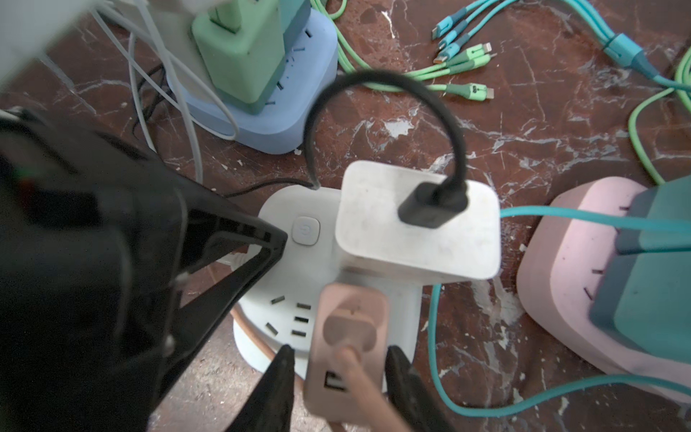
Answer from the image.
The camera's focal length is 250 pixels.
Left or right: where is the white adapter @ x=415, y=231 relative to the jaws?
right
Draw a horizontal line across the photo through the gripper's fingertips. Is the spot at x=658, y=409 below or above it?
below
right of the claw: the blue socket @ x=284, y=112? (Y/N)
N
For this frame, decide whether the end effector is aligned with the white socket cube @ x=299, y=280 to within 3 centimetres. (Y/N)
Y
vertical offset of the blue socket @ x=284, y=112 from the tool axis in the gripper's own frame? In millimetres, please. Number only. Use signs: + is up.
73
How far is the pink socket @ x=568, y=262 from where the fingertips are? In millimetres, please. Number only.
141
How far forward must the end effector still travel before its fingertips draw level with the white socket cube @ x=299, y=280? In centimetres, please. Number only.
3.8
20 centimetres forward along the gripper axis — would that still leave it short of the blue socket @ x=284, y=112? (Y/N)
N
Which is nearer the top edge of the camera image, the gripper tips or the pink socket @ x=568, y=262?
the pink socket @ x=568, y=262
